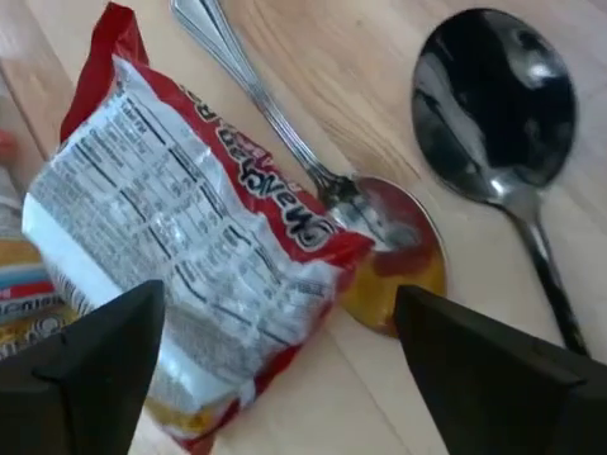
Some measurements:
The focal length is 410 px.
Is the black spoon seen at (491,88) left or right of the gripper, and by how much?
Probably 56mm to the right.
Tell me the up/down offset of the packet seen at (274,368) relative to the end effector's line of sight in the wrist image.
Around 33mm down, I think.
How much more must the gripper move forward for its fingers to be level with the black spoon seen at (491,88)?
Still 22mm.
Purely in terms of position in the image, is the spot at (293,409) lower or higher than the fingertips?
In the image, the spot at (293,409) appears lower than the fingertips.
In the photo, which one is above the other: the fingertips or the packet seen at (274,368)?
The fingertips appear above the packet seen at (274,368) in the photo.
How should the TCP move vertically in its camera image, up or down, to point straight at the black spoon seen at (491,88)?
Up, in the camera frame.
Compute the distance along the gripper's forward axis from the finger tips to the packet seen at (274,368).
Close to 13mm.
